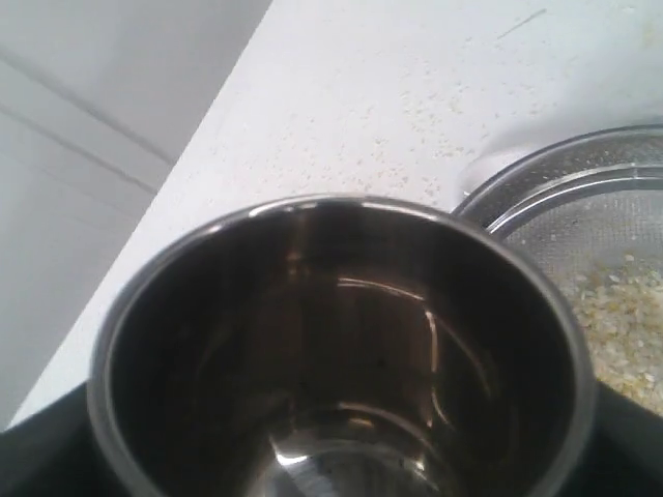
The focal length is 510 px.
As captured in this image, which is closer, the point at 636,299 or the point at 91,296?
the point at 636,299

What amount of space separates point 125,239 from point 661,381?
447mm

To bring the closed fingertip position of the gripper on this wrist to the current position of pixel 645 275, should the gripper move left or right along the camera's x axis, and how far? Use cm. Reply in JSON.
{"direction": "right", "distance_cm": 15.2}

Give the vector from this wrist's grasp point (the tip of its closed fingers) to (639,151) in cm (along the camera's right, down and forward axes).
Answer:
(14.9, -6.8, 13.1)

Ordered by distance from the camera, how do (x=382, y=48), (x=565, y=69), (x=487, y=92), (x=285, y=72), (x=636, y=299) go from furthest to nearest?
(x=285, y=72) > (x=382, y=48) > (x=487, y=92) > (x=565, y=69) > (x=636, y=299)

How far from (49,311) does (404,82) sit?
379 mm

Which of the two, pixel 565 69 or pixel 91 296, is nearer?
pixel 565 69

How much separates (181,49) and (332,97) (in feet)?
0.55

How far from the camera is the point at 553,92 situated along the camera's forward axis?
1.067 feet

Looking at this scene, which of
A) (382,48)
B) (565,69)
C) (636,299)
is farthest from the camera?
(382,48)

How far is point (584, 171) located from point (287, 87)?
0.27 meters

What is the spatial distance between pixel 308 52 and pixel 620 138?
292mm

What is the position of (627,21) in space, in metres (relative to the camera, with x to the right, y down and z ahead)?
(0.184, -0.127, 0.319)

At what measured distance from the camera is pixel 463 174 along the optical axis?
33.5 cm

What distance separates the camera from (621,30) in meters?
0.32

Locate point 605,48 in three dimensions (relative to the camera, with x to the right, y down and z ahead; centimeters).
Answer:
(17.0, -11.0, 31.9)

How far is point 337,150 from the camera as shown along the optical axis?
15.70 inches

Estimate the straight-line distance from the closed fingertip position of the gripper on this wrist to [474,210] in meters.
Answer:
0.17

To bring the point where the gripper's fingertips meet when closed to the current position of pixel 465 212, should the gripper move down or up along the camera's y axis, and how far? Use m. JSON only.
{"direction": "up", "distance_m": 0.038}

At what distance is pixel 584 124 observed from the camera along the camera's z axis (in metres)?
0.31

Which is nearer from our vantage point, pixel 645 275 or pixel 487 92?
pixel 645 275

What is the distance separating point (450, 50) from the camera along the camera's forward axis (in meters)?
0.38

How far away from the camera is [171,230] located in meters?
0.46

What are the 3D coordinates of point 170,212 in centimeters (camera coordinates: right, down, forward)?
(-14.7, -1.2, 46.9)

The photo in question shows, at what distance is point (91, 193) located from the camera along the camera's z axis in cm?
46.9

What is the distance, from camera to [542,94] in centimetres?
32.9
